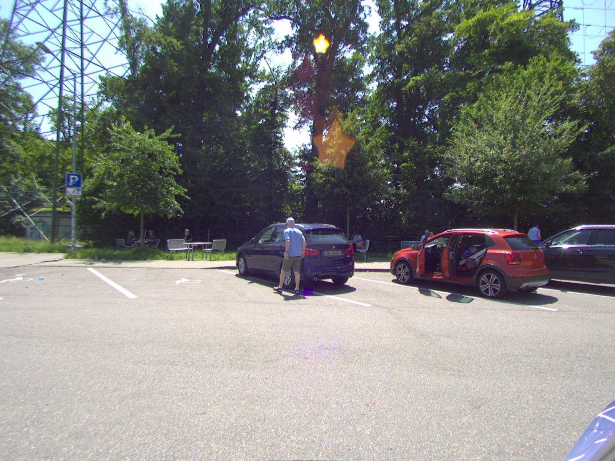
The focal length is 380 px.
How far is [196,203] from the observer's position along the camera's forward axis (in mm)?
26589

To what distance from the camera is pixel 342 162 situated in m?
17.9

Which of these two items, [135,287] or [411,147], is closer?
[135,287]

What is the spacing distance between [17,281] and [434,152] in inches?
900

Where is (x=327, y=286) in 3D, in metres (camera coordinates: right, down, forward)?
(0.51, 1.35, 9.59)

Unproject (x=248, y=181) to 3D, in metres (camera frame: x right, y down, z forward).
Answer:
(-4.31, -3.46, 27.76)

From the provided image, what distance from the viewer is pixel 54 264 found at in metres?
14.1

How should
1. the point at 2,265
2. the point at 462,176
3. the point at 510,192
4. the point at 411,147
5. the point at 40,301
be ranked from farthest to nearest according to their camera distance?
the point at 411,147
the point at 462,176
the point at 510,192
the point at 2,265
the point at 40,301

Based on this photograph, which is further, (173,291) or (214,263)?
(214,263)

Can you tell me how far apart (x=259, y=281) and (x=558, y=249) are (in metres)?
7.75

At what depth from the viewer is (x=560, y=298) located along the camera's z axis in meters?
8.18

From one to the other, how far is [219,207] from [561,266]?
21626 mm

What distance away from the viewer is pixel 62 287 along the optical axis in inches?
359

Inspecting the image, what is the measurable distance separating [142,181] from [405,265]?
13469mm

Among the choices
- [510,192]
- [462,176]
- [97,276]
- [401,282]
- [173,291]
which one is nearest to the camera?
[173,291]

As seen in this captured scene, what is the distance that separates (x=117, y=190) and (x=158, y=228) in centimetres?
1306

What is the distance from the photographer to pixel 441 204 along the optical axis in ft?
79.9

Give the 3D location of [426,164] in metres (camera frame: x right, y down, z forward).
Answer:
(7.88, -4.17, 25.28)

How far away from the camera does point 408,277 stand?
10.4 m

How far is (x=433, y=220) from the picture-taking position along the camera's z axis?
79.8 feet

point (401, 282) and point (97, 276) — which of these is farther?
point (97, 276)

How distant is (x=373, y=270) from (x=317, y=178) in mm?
6626

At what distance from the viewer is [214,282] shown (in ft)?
33.1
